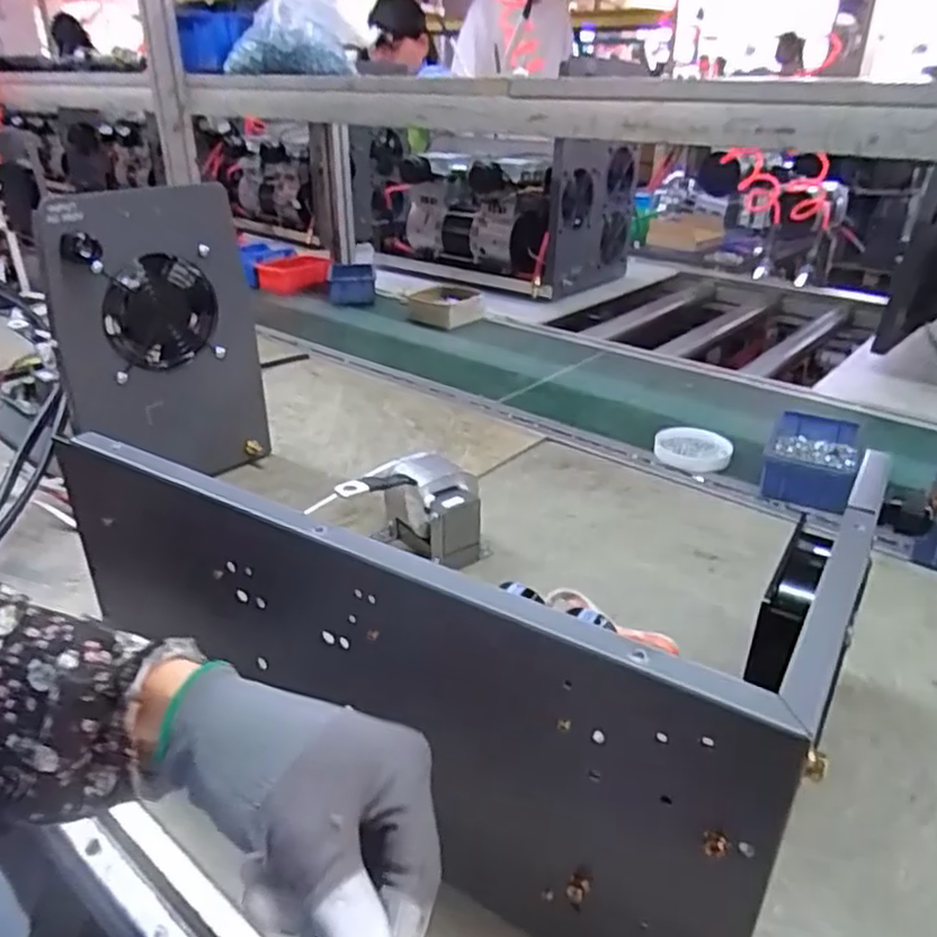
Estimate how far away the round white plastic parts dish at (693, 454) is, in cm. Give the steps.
Edge pixels: (653, 443), (731, 459)
True span ~ 9.5 cm
Apparent span = sqrt((731 - 653)**2 + (459 - 443)**2) = 80 px
Focal length ~ 740 px
Depth = focal length * true span / apparent span = 740 * 9.5 / 80 = 87.9 cm
